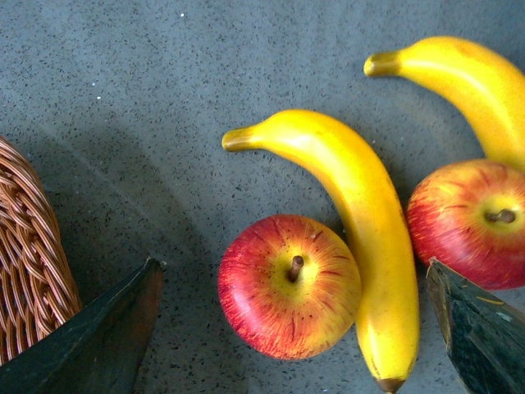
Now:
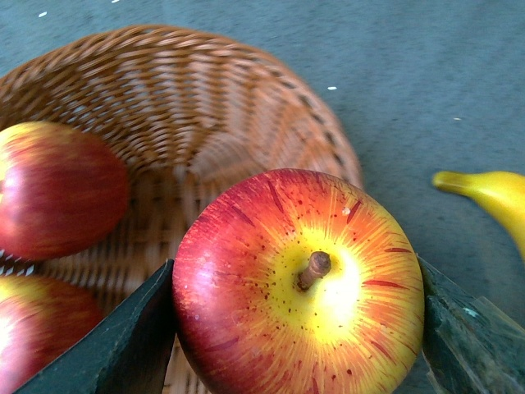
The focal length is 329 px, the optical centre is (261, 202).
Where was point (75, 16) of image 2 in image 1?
out of view
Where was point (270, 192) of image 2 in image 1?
moved
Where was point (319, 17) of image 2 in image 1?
[74, 28]
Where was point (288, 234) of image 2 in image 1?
moved
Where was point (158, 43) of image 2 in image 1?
out of view
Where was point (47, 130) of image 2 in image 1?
out of view
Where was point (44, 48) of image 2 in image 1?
out of view
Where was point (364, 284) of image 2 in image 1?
moved
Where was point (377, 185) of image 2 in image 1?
[164, 180]
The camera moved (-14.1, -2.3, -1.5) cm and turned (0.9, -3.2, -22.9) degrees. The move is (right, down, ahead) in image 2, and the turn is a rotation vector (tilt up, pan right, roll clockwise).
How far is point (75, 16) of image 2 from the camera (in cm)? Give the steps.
Match in image 1: out of view, so can't triangulate
Estimated depth: about 30.9 cm
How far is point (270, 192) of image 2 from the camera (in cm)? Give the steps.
Match in image 1: it moved, so can't triangulate
Estimated depth: about 8.4 cm
